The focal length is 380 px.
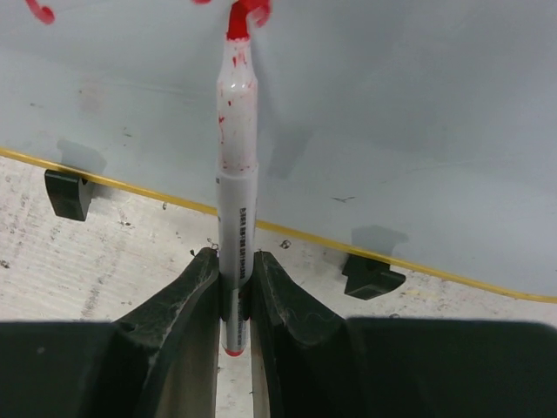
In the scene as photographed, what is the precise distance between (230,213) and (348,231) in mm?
68

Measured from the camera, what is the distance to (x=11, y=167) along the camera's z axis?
168mm

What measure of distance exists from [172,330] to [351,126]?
57 millimetres

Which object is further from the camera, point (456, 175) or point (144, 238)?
point (144, 238)

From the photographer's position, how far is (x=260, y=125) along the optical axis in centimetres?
9.1

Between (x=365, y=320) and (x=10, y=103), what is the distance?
0.411 ft

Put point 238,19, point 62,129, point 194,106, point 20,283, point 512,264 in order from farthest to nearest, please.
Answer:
point 20,283, point 512,264, point 62,129, point 194,106, point 238,19

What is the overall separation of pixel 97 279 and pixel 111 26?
151mm

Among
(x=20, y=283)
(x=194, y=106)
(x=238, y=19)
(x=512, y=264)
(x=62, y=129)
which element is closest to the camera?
(x=238, y=19)

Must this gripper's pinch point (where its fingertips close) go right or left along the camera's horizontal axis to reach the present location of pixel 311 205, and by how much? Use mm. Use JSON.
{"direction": "right", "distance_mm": 28}

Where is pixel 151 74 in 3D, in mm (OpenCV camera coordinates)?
(-30, -32, 87)

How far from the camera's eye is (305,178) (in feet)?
0.377

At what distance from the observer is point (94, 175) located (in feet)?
0.483

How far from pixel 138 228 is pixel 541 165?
162mm

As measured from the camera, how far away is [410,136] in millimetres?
86

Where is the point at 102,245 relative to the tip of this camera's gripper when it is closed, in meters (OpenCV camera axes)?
(-0.073, 0.001, 0.037)

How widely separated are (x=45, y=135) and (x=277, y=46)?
9.8cm

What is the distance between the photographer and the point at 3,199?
172 millimetres

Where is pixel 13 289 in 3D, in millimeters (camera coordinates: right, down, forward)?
(-141, 43, 187)

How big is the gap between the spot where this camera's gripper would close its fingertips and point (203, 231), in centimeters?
4.7

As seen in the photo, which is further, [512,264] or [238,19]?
[512,264]

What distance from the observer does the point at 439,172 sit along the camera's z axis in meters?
0.097

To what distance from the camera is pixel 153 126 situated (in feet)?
0.352

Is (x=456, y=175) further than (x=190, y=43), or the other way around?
(x=456, y=175)

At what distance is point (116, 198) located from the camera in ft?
0.586

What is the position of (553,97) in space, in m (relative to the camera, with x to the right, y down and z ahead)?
(0.048, -0.020, 0.071)

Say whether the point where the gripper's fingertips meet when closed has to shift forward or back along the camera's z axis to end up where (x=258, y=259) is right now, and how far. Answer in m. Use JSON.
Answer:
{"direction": "back", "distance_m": 0.026}
